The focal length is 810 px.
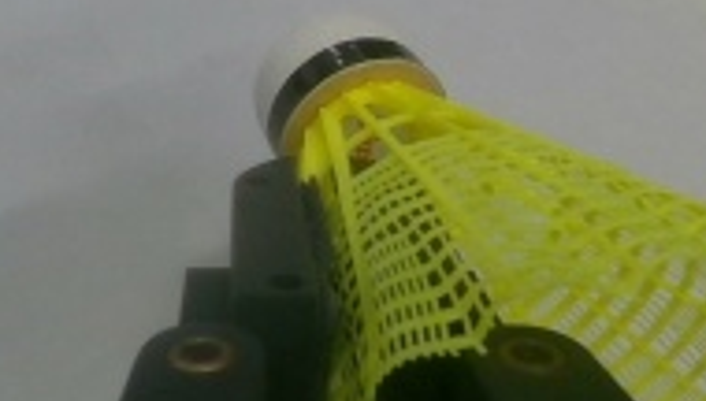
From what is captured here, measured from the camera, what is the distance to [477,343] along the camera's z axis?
77 millimetres

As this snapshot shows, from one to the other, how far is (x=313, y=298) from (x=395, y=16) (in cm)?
14.2

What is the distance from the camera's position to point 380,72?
100mm

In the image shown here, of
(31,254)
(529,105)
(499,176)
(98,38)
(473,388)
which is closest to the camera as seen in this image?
(473,388)

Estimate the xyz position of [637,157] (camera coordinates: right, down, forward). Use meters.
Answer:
(0.068, -0.011, 0.206)

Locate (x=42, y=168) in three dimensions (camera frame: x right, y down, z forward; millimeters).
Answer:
(-62, -6, 156)

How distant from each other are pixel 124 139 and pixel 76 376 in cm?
5.2

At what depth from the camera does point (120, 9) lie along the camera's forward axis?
183mm

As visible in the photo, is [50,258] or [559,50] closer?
[50,258]

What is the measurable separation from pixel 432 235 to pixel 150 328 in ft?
0.26

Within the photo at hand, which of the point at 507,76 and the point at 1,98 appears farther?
the point at 507,76

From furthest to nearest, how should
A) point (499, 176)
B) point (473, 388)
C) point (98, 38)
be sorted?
1. point (98, 38)
2. point (499, 176)
3. point (473, 388)

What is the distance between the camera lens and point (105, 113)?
0.548 ft

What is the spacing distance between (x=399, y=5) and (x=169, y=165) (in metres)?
0.08

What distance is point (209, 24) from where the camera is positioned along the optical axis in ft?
0.62

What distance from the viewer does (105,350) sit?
141mm

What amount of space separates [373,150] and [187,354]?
0.121ft

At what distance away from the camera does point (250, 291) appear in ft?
0.26

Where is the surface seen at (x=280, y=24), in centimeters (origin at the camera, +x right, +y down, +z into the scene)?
(-1.8, -4.3, 19.5)

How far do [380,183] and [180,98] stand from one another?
9.4 cm

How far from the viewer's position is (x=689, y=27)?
0.24 m

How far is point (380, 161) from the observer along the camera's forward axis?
3.84 inches

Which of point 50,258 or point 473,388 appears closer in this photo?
point 473,388
